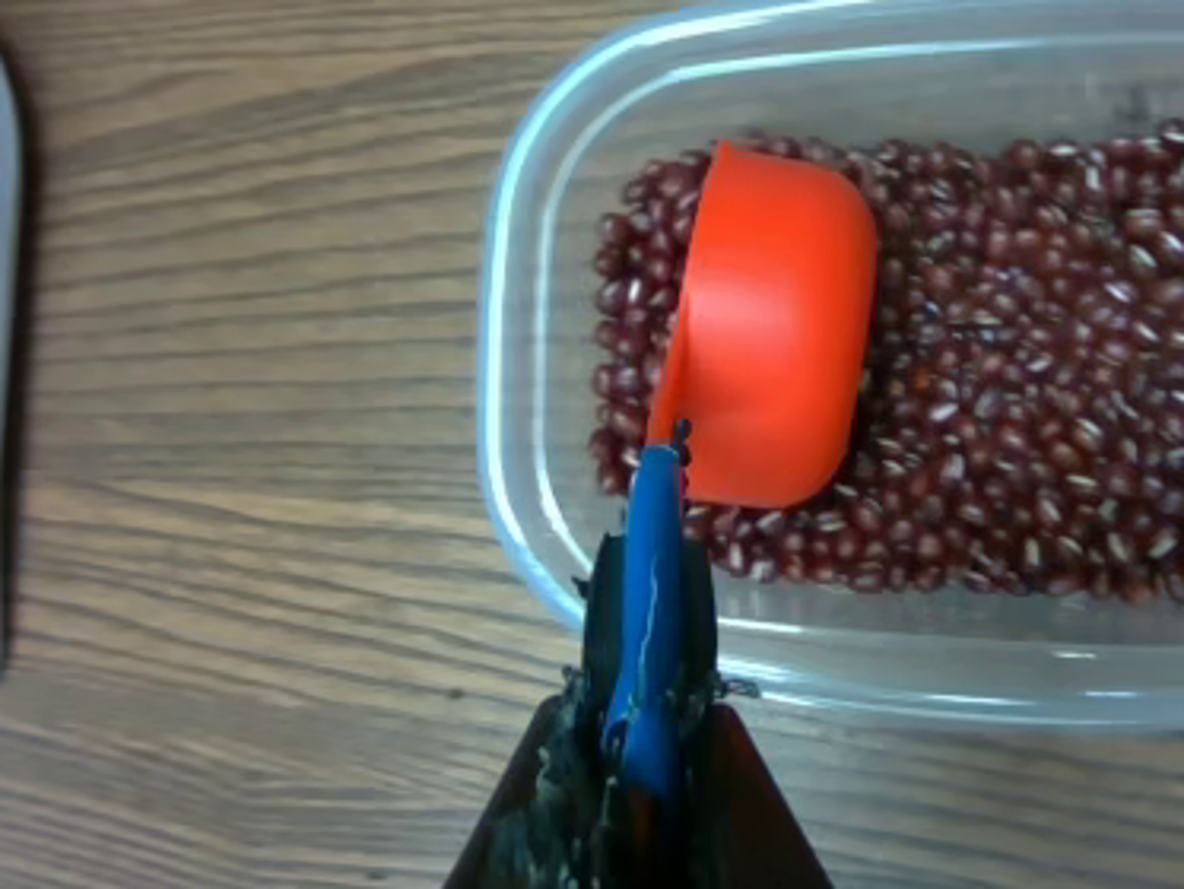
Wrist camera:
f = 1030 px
Operator: What's the z-distance of the bowl seen at <979, 52> from the camera? Report lengths in centimeters.
Robot: 17.7
Operator: What's the z-distance of the scoop from the camera? Report lengths in centimeters.
Robot: 16.4
Operator: Could you tell me how long the scoop is in the real world? Report lengths in centimeters.
Robot: 6.0
